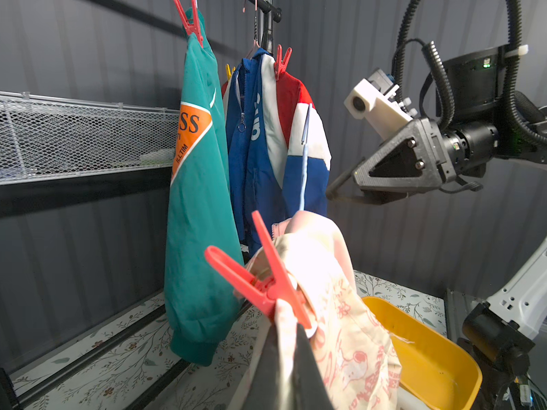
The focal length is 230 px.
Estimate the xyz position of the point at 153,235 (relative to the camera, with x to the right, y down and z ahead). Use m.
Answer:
(-0.335, 0.080, 0.664)

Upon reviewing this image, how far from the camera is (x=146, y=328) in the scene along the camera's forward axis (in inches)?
21.78

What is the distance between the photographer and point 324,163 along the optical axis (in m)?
0.408

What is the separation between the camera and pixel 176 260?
0.955 ft

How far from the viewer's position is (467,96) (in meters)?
0.238

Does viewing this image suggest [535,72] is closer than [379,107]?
No

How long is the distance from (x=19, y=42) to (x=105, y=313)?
54.3 cm

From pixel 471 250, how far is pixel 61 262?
1.037 metres

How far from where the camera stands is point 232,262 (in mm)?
105

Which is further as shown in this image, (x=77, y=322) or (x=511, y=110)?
(x=77, y=322)

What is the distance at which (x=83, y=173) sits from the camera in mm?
399

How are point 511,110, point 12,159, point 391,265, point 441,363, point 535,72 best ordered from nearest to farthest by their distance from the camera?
1. point 511,110
2. point 12,159
3. point 441,363
4. point 535,72
5. point 391,265

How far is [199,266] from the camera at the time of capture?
11.62 inches

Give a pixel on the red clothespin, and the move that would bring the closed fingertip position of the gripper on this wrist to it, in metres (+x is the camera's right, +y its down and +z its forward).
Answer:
[274,266], offset (-0.004, -0.025, 0.007)

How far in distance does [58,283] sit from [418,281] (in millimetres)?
973

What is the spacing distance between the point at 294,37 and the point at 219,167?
72.6 centimetres

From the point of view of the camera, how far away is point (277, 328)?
8.5 centimetres

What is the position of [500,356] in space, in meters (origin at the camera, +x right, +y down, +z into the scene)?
(0.385, 0.241, 0.369)
